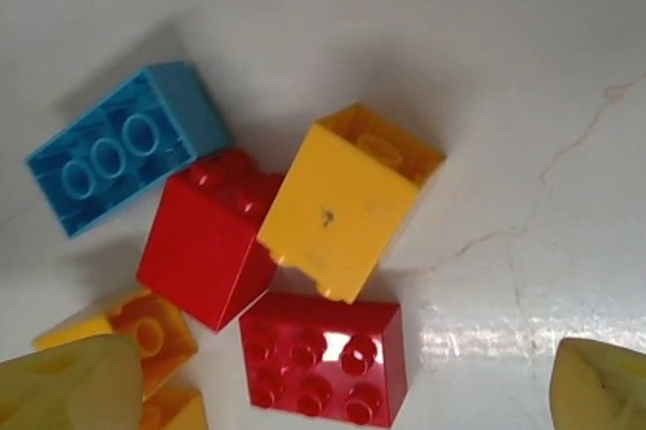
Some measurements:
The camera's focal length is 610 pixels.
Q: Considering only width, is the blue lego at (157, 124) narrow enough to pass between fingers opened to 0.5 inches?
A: No
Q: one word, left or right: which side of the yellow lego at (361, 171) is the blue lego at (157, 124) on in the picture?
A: left
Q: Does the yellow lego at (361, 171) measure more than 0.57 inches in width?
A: Yes
